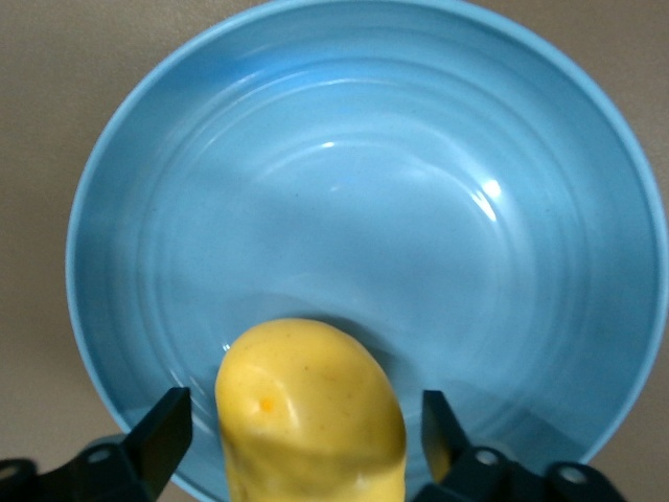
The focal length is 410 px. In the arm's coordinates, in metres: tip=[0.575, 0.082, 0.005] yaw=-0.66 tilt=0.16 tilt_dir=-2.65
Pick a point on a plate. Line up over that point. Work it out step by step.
Plate: at (400, 173)
Spot straight below the gripper: (310, 399)
Gap right in the image ≈ 0.034 m
Gap up in the image ≈ 0.091 m
Image right, in the arm's axes = (cos(yaw), sin(yaw)) = (cos(-0.66), sin(-0.66)) = (0.790, -0.613)
Image up, in the arm's axes = (-sin(yaw), cos(yaw)) = (0.613, 0.790)
Move = gap right × image right + gap up × image up = 0.034 × (0.790, -0.613) + 0.091 × (0.613, 0.790) = (0.083, 0.051) m
New position = tip + move = (0.575, 0.082) + (0.083, 0.051) = (0.658, 0.133) m
Length of the move = √(0.083² + 0.051²) = 0.097 m
Lined up to begin with (within 0.02 m)? 0.097 ≥ 0.02, so no
